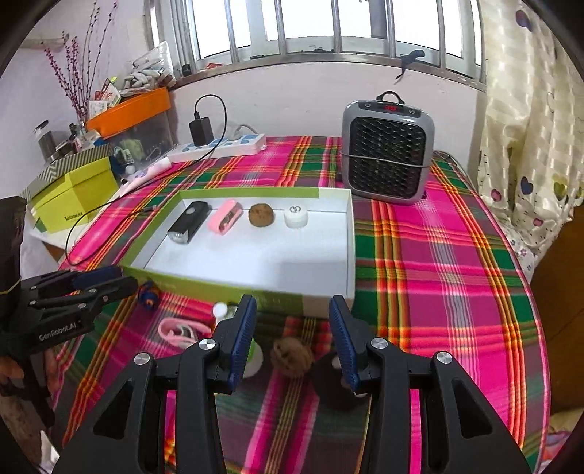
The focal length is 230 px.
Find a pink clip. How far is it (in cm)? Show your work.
Location: (230, 211)
Endpoints: (212, 231), (238, 202)
Size in the image = √((238 - 212)² + (231 - 202)²) = 39 px
Actual size ≈ 4.7 cm
Distance = focal length × actual size / size in the image = 230 × 4.7 / 39 = 27.7 cm
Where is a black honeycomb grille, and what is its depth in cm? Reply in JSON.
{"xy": [392, 140], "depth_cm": 21.9}
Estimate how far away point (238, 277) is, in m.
0.215
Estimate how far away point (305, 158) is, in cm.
40.8
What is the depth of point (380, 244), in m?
0.231
